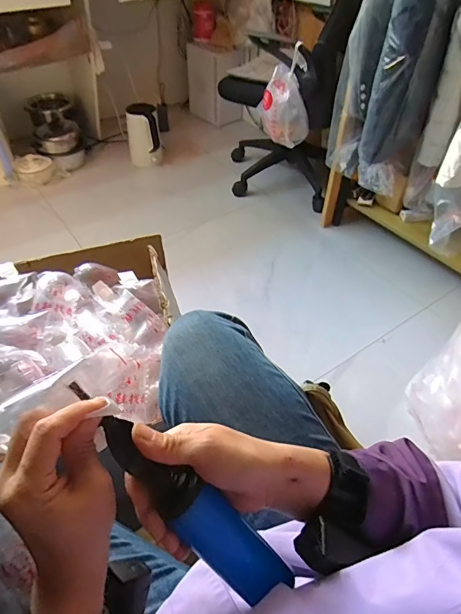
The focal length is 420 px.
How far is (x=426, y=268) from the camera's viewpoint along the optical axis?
62.30 inches

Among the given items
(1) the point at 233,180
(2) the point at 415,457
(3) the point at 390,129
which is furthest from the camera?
(1) the point at 233,180

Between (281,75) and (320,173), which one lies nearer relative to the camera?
(281,75)

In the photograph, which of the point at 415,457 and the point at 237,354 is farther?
the point at 237,354

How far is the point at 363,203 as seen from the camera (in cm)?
166.7

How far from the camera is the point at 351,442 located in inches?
23.71

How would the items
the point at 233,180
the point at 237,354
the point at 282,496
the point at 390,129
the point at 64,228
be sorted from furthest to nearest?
1. the point at 233,180
2. the point at 64,228
3. the point at 390,129
4. the point at 237,354
5. the point at 282,496

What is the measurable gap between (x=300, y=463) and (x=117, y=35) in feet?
7.143

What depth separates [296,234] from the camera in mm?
1838

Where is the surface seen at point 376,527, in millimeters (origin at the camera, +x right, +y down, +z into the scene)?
(116, 176, 333)

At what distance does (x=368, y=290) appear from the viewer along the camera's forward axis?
1.724 m

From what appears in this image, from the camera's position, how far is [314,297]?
184.9cm

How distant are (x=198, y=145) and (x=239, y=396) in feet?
7.022

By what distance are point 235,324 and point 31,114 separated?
2.153 m

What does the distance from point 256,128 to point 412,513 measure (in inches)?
101.26

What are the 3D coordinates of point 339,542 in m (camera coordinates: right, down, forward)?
(0.082, 0.178, 0.316)

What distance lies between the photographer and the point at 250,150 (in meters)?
2.102

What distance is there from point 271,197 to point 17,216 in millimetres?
1098

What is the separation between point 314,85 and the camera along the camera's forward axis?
146.2 cm

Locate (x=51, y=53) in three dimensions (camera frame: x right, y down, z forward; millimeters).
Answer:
(-776, -1098, 1816)

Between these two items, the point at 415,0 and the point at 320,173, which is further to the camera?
the point at 320,173

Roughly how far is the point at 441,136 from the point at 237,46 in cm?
144.9

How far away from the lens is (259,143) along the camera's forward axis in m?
2.059
